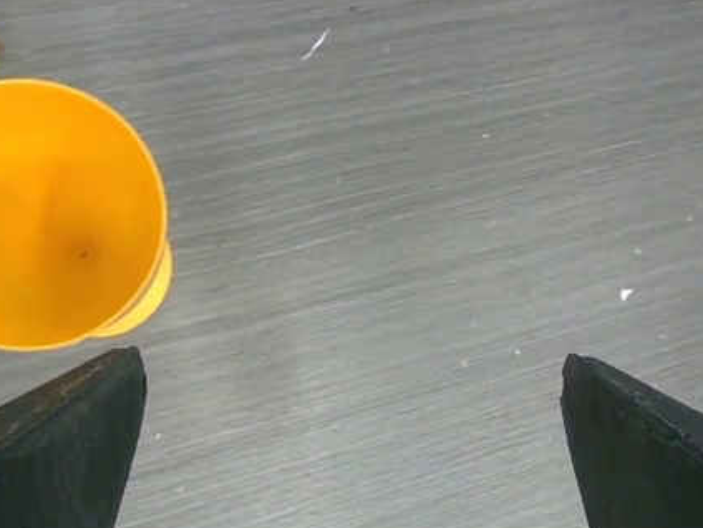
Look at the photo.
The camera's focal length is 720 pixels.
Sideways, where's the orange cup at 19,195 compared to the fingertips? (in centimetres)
Left by 13.5 centimetres
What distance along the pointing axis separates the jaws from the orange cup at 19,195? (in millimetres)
128 millimetres
